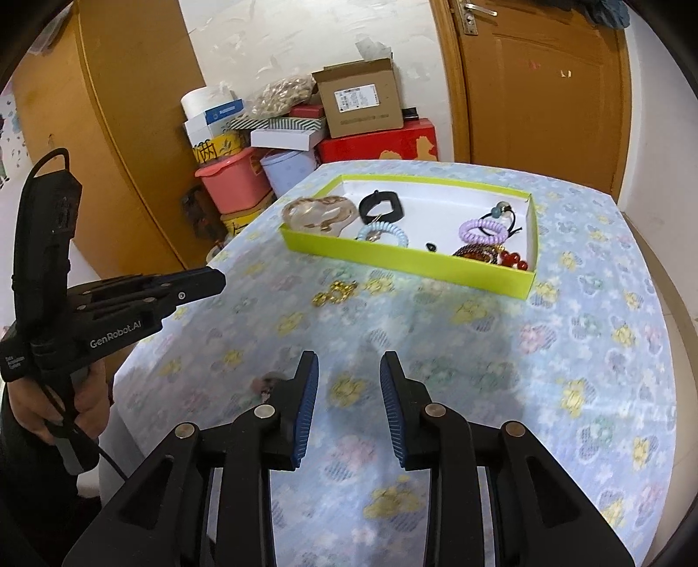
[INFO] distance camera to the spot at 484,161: 860 millimeters.
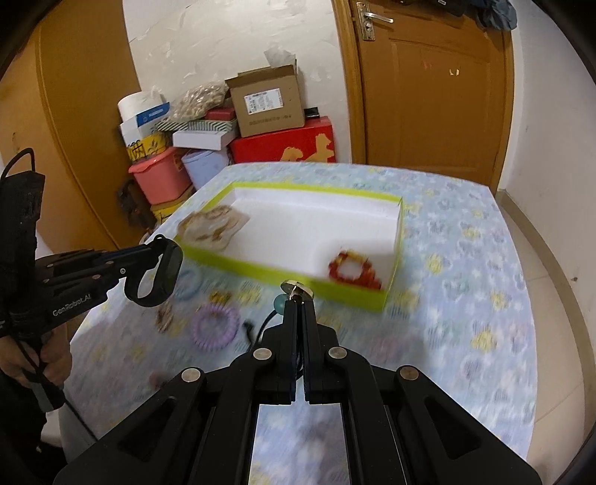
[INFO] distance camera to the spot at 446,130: 784 millimeters.
